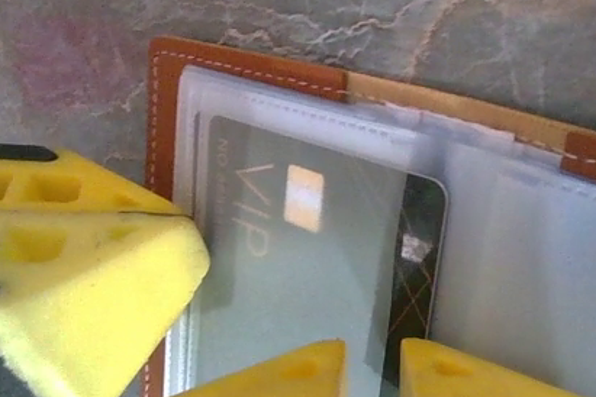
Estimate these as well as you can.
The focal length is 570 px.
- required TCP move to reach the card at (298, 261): 1 inch to the left; 0 inches up; 1 inch forward
